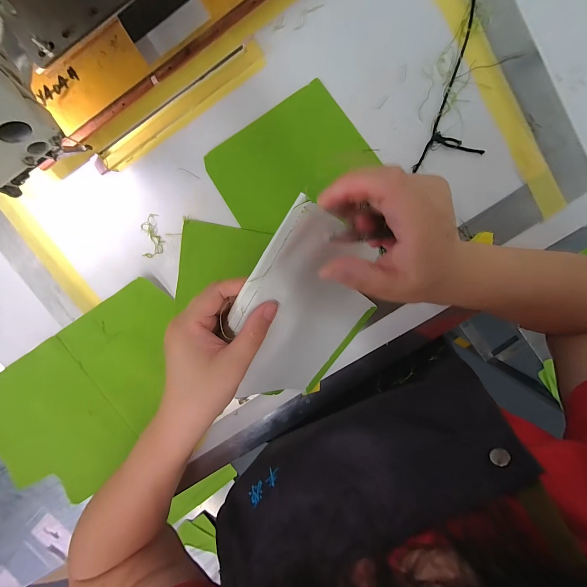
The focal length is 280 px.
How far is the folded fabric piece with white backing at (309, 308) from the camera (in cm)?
25.0
